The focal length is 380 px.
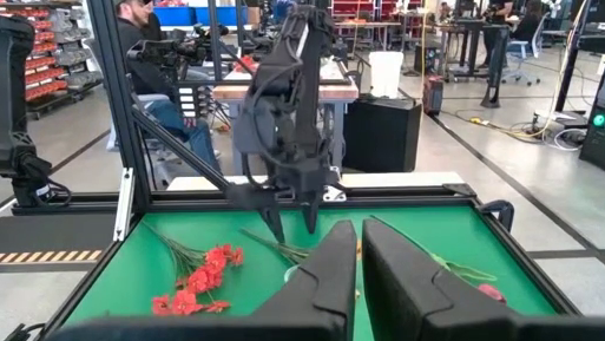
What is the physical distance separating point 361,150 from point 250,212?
2175 mm

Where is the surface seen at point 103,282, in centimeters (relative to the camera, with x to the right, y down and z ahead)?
(-32.8, 18.5, 63.4)

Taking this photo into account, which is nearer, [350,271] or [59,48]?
[350,271]

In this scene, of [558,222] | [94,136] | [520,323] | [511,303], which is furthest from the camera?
[94,136]

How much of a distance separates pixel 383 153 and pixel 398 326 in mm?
2811

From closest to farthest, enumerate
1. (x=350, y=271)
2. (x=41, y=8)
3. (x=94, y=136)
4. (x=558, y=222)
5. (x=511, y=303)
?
(x=350, y=271), (x=511, y=303), (x=558, y=222), (x=94, y=136), (x=41, y=8)

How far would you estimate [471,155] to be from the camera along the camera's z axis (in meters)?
3.288

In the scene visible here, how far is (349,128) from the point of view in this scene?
9.567 feet

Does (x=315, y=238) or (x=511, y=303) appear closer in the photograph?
(x=511, y=303)

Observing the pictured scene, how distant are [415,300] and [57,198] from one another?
38.21 inches

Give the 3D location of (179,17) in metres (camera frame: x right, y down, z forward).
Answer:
(-1.100, -1.380, 3.492)

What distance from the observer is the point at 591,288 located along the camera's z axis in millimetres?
1746

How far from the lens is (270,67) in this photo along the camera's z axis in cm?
57.9

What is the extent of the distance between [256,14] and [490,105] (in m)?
2.947

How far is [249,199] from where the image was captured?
1.928 feet

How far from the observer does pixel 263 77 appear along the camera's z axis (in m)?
0.573

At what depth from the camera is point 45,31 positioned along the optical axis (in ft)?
14.976

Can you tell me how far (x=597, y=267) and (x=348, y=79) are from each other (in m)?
1.644

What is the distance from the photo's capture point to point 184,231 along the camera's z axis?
2.517 ft

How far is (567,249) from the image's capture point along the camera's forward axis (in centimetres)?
203.0

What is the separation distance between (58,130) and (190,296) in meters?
4.205

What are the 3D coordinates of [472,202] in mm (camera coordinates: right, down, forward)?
(369, 69, 809)

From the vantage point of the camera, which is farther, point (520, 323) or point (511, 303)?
point (511, 303)
